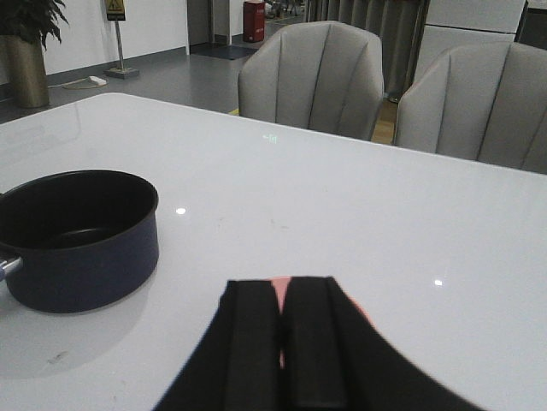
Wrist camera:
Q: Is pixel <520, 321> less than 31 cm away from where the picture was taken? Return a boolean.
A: False
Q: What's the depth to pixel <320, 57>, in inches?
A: 50.3 in
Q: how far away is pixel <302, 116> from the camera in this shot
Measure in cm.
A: 133.0 cm
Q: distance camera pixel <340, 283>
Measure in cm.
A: 47.5 cm
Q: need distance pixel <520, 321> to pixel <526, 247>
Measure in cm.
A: 14.9 cm
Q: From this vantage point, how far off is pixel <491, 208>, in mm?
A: 636 mm
